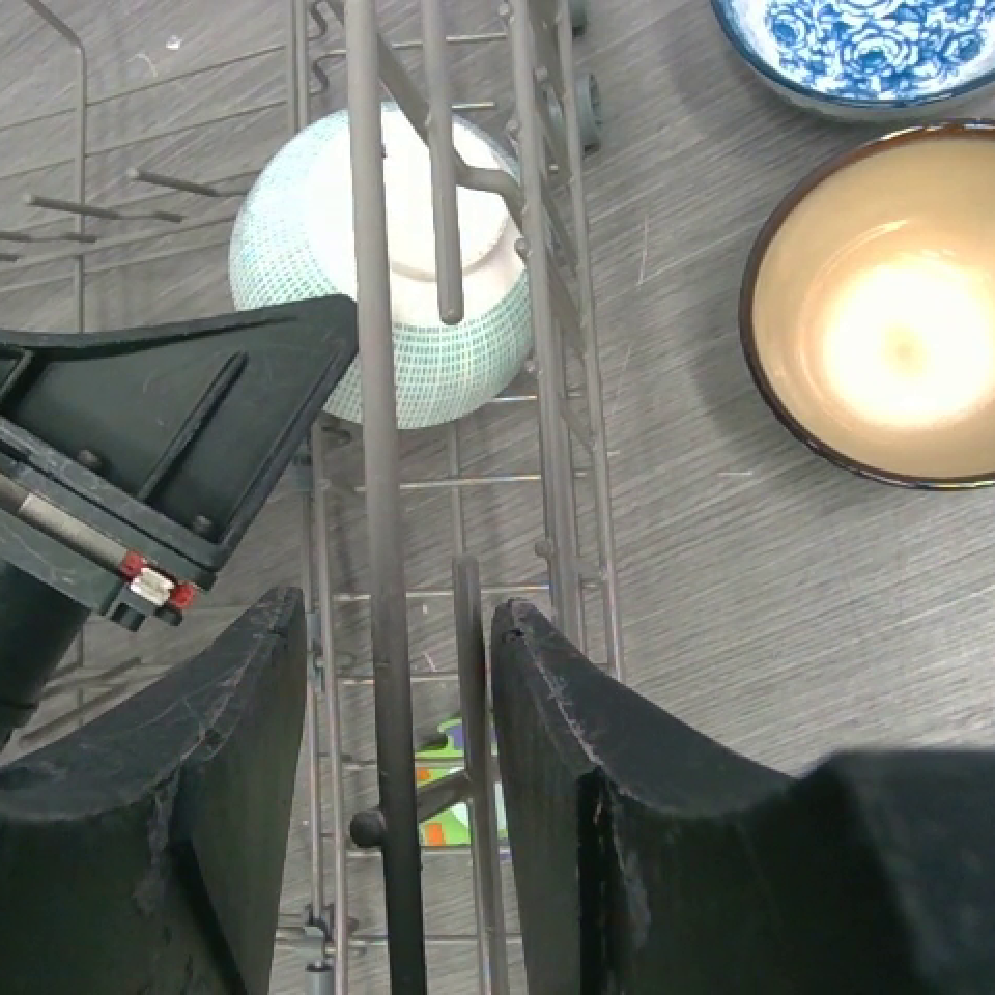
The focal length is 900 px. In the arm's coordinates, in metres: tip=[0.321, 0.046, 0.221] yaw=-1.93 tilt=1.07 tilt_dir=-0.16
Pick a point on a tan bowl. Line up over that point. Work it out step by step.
Tan bowl: pixel (958, 264)
Going straight down, the gripper lands at: (591, 637)
Offset right in the image ≈ 0.130 m
Offset up in the image ≈ 0.120 m
Image right, in the arm's axes = (cos(yaw), sin(yaw)) = (cos(-1.93), sin(-1.93)) = (-0.352, -0.936)
Image up, in the arm's axes = (-sin(yaw), cos(yaw)) = (0.936, -0.352)
Move = offset right · image right + offset up · image up = 0.130 · (-0.352, -0.936) + 0.120 · (0.936, -0.352) = (0.067, -0.164) m
New position = tip + move = (0.321, 0.046) + (0.067, -0.164) = (0.388, -0.118) m
Distance to move = √(0.067² + (-0.164)²) = 0.177 m
Lined up before moving (within 0.02 m)? 0.177 ≥ 0.02, so no
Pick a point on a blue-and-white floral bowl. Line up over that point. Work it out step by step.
Blue-and-white floral bowl: pixel (867, 61)
Going straight down, the gripper lands at: (591, 637)
Offset right in the image ≈ 0.110 m
Offset up in the image ≈ 0.204 m
Image right, in the arm's axes = (cos(yaw), sin(yaw)) = (cos(-1.93), sin(-1.93)) = (-0.352, -0.936)
Image up, in the arm's axes = (-sin(yaw), cos(yaw)) = (0.936, -0.352)
Move = offset right · image right + offset up · image up = 0.110 · (-0.352, -0.936) + 0.204 · (0.936, -0.352) = (0.152, -0.175) m
New position = tip + move = (0.321, 0.046) + (0.152, -0.175) = (0.473, -0.129) m
Distance to move = √(0.152² + (-0.175)²) = 0.232 m
Lined up before moving (within 0.02 m)? 0.232 ≥ 0.02, so no
